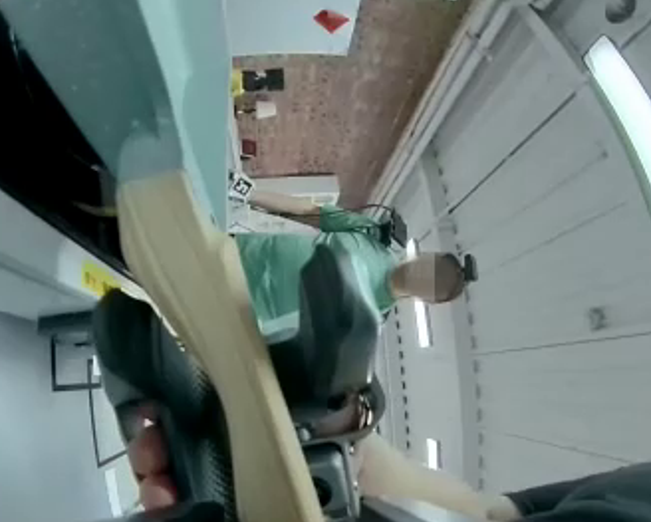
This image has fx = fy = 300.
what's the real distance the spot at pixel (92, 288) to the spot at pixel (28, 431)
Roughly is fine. Just about 125mm.
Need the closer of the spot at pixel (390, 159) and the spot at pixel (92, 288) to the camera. The spot at pixel (92, 288) is closer to the camera.
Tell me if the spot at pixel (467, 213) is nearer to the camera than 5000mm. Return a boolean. true
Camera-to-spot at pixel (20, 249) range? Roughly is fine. 72mm or so.
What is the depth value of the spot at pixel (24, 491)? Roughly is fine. Somewhere near 91mm.
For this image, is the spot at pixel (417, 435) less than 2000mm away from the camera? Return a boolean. false
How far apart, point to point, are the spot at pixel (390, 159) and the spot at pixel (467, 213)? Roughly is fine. The distance is about 1302mm.
